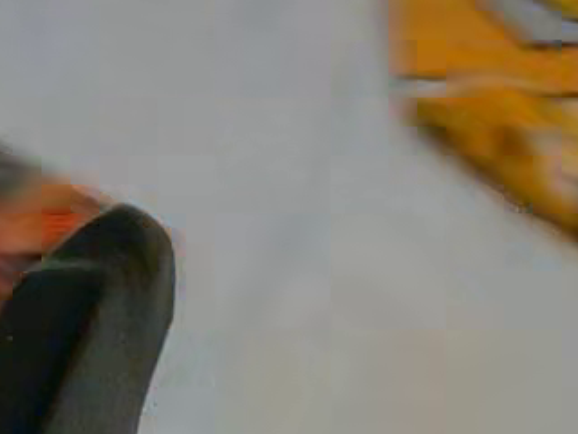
Which is nearer to the camera, would you say: pixel column 194, row 96 or pixel column 298, row 315? -> pixel column 298, row 315
Checking: how far is pixel column 372, row 64 from my camera right now (cm)? -> 40.7 cm
What depth does the camera see pixel column 382, row 230 at (cm)? -> 30.3 cm
From where this photo was taken, how far away is pixel column 394, row 245 (cm)? -> 29.7 cm
Where along the depth axis is pixel column 293, row 205, counting from the camera (cm)? -> 30.7 cm
How far does the camera sit from pixel column 441, row 35 (cm)? -> 43.9 cm
Measure pixel column 394, row 245 to pixel column 194, row 96, straight line. [cm] -> 13.0 cm
